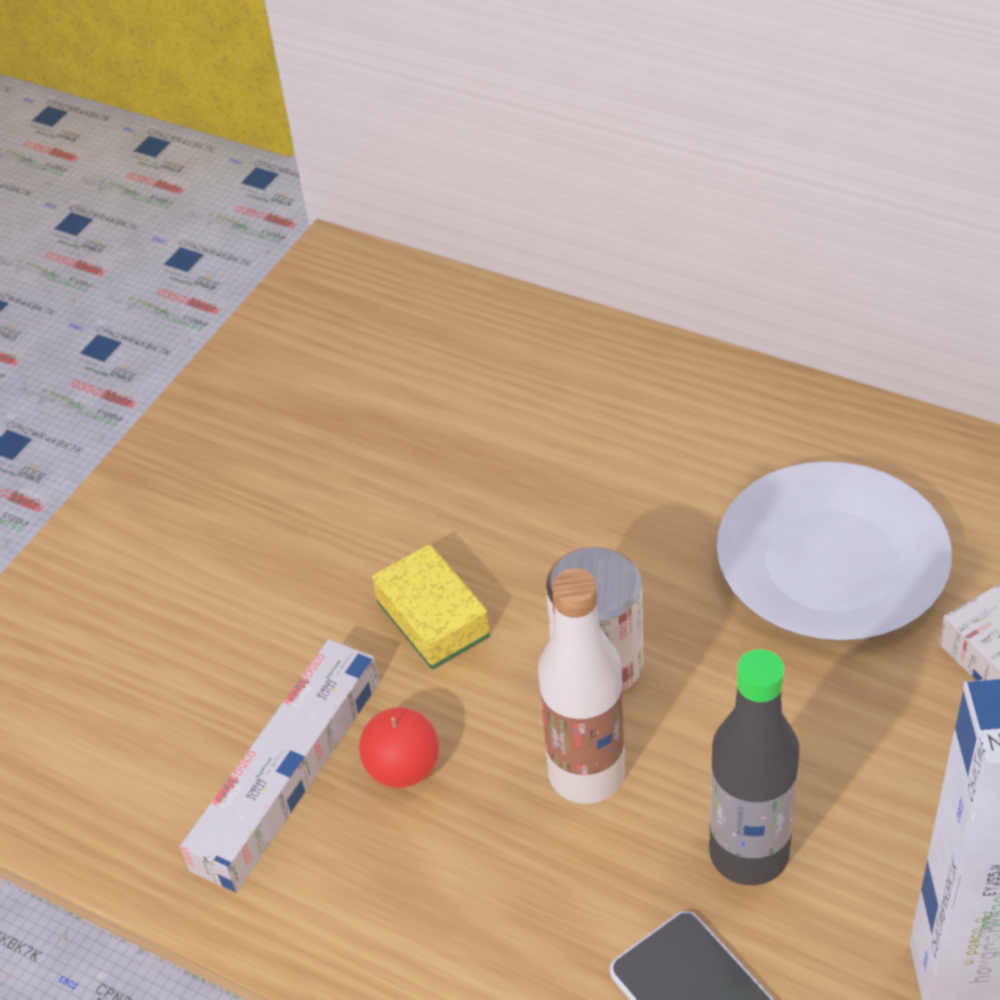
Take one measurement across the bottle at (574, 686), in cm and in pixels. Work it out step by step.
True size ≈ 5.8 cm
Edge pixels: (540, 689), (621, 682)
Size in the image = √((621 − 540)² + (689 − 682)²) = 81 px
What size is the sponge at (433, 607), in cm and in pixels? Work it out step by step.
True size ≈ 9.7 cm
Edge pixels: (396, 562), (467, 649)
Size in the image = √((467 − 396)² + (649 − 562)²) = 112 px
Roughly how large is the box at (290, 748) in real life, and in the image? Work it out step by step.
True size ≈ 21.6 cm
Edge pixels: (203, 876), (358, 651)
Size in the image = √((358 − 203)² + (876 − 651)²) = 273 px
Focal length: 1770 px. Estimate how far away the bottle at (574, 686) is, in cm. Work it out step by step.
Depth = focal length × true size / size in the image = 1770 × 5.8 / 81 = 126.7 cm
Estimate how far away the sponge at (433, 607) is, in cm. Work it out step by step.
Depth = focal length × true size / size in the image = 1770 × 9.7 / 112 = 153.3 cm
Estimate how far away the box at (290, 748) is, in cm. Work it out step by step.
Depth = focal length × true size / size in the image = 1770 × 21.6 / 273 = 140.0 cm
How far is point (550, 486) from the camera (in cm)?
158.1
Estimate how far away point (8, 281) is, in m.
2.952
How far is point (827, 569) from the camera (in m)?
1.491
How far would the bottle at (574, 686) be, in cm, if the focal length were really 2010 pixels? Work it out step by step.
Depth = focal length × true size / size in the image = 2010 × 5.8 / 81 = 143.9 cm
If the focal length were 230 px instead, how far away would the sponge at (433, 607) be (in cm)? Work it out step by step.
Depth = focal length × true size / size in the image = 230 × 9.7 / 112 = 19.9 cm
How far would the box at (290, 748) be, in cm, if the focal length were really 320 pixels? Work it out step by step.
Depth = focal length × true size / size in the image = 320 × 21.6 / 273 = 25.3 cm
